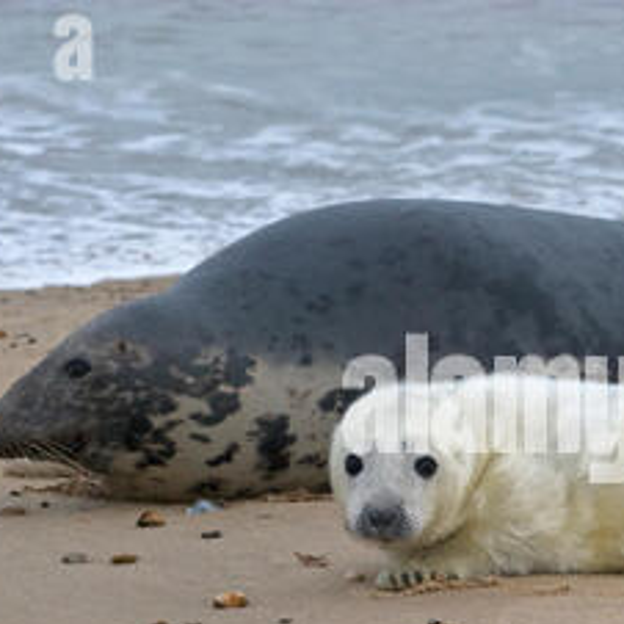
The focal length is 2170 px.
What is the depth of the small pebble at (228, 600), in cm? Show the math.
Endpoints: (211, 601), (249, 601)
Real size ≈ 7.7 cm
Size in pixels = 249 − 211 = 38 px
Depth = focal length × real size ÷ size in pixels = 2170 × 7.7 ÷ 38 = 439.7 cm
